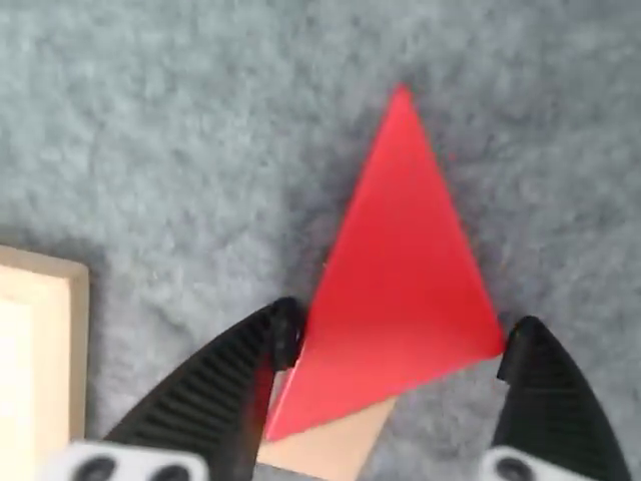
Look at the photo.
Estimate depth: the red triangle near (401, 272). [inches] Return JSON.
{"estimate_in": 4.1}
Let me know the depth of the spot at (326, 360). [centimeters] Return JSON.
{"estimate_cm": 11.4}
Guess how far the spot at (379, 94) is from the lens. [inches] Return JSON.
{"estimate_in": 3.8}
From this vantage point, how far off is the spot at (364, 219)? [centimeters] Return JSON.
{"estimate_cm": 10.2}
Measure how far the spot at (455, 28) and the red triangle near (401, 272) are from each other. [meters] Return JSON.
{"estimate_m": 0.053}
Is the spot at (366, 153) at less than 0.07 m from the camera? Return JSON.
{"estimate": false}
